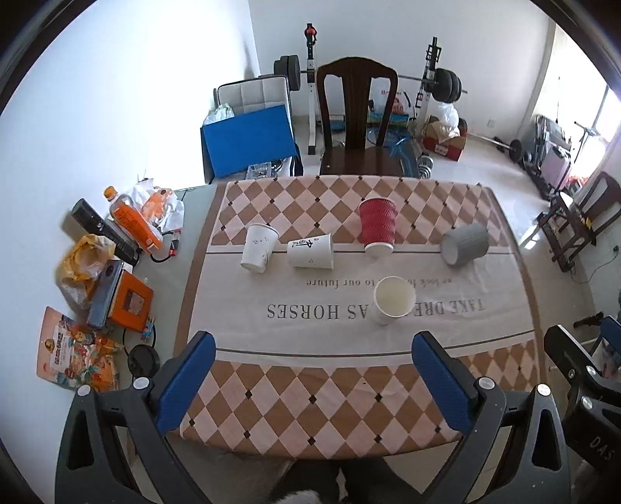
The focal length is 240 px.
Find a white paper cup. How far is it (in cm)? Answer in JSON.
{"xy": [262, 237], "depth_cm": 49.3}
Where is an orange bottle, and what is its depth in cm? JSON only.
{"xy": [130, 219], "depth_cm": 44.2}
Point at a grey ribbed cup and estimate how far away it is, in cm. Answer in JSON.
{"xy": [464, 244], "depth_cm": 44.5}
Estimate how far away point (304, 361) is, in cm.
42.7
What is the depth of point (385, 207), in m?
0.494
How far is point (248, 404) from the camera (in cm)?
38.7
